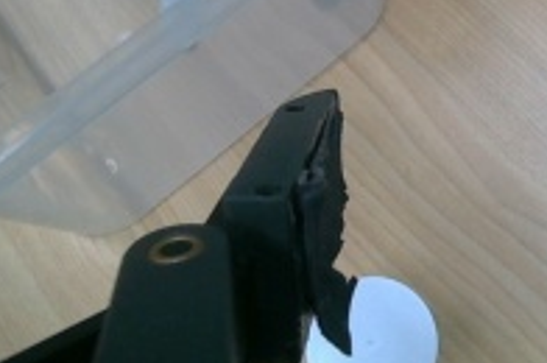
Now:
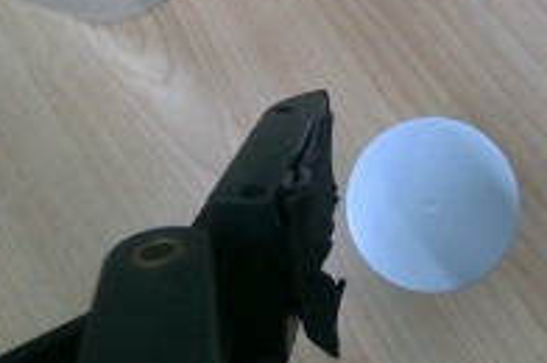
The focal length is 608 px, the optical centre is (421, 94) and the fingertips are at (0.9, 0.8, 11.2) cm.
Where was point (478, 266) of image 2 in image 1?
out of view
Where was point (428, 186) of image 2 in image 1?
[370, 330]
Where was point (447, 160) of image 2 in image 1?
[385, 309]
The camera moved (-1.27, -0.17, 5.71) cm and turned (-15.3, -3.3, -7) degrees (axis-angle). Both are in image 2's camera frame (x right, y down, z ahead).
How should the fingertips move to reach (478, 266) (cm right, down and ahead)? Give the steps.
Same point in image 1: out of view, so can't triangulate
Depth by eye ≈ 13.6 cm
Right of the camera = (x - centre x) * depth / focal length = (478 - 421) * 13.6 / 608 = 1.3 cm
Down from the camera = (y - centre y) * depth / focal length = (266 - 94) * 13.6 / 608 = 3.8 cm
From the fingertips = (right, down, depth) - fingertips = (1.3, 3.8, 13.6) - (0.9, 0.8, 11.2) = (0.4, 3.0, 2.4) cm
Between the fingers? no
